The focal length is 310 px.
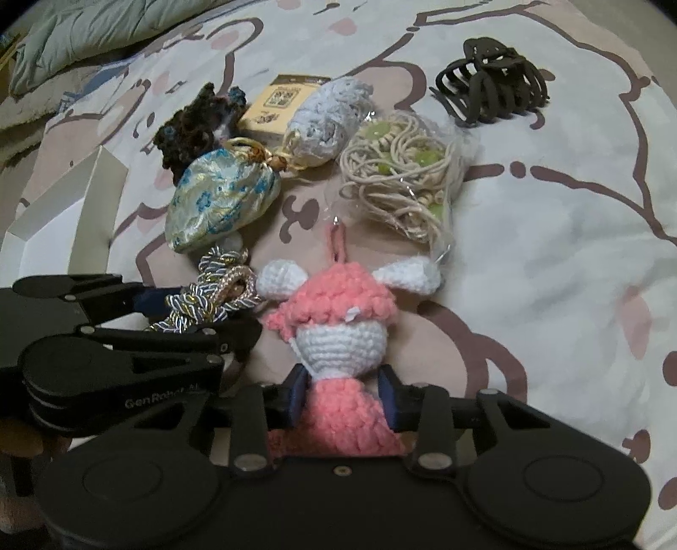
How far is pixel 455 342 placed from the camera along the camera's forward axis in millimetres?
163

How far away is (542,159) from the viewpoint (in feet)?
0.575

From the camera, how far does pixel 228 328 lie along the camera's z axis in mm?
166

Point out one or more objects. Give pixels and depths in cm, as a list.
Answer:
- pink-and-white crochet doll (339, 326): 13.1 cm

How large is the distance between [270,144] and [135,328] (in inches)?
7.10

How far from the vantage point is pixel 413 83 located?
0.711ft

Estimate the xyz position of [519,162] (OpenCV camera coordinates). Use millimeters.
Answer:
(119, -90, 179)

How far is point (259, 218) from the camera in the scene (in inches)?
8.27

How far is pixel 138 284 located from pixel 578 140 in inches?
13.04

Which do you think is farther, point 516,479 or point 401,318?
point 401,318

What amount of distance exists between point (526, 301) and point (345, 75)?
9.44 inches

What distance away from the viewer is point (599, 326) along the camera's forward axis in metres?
0.143

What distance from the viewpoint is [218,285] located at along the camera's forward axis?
0.174 m

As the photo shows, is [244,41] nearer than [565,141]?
No

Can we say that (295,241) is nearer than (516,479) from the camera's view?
No

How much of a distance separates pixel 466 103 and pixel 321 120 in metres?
0.116

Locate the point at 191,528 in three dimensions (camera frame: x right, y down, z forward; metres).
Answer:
(-0.025, 0.038, 0.036)

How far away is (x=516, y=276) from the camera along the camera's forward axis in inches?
6.42
